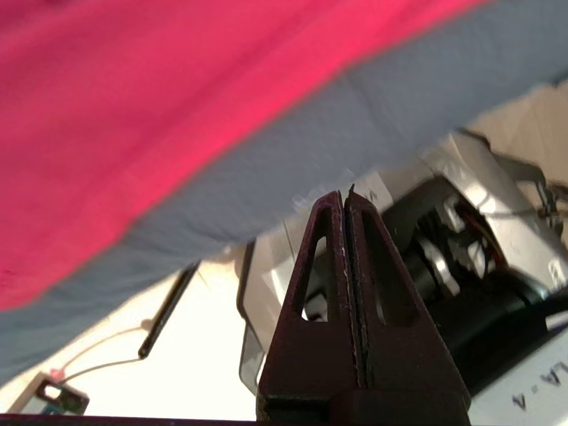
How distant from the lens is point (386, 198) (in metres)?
0.545

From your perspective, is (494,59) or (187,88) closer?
(187,88)

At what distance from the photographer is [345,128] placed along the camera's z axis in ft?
0.640

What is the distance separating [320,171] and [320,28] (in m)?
0.077

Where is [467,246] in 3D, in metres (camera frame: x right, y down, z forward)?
(0.325, 0.059, 0.662)

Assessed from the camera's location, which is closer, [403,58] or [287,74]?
[287,74]

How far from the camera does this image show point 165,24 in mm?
140

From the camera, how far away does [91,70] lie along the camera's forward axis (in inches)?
5.53

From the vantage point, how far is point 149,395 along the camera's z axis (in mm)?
836

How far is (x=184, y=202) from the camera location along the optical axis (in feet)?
0.625

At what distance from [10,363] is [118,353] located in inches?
24.58

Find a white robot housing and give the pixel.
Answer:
(557, 379)

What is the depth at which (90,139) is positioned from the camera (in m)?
0.147

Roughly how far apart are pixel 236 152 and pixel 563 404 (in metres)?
0.277

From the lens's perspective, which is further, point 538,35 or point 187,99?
point 538,35

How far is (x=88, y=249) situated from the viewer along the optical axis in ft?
0.555

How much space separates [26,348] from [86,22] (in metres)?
0.185

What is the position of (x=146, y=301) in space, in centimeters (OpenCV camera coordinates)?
(-27.2, 17.5, 78.0)
